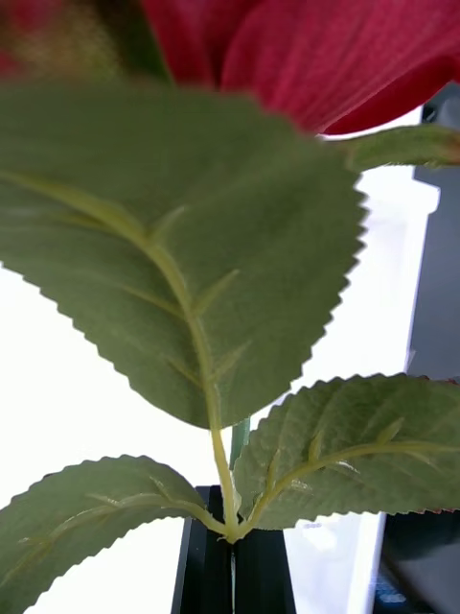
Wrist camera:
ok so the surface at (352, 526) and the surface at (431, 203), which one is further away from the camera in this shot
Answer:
surface at (352, 526)
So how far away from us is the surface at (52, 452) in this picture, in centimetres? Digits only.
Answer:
24.2
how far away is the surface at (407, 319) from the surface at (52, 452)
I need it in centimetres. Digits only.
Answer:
25.1
